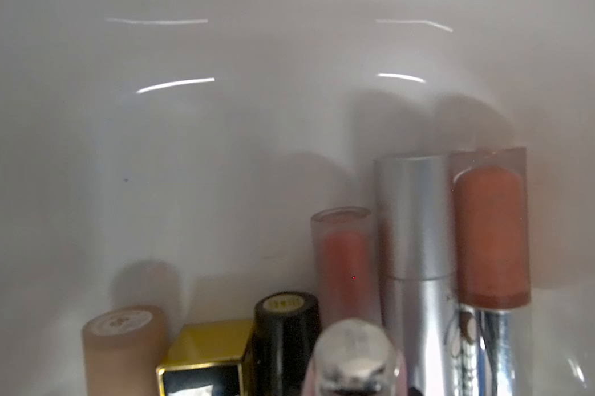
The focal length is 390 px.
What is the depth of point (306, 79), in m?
0.116
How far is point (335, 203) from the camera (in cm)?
12.3
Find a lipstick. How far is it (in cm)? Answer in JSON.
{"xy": [491, 172], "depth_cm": 11.1}
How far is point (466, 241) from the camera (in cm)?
11.4
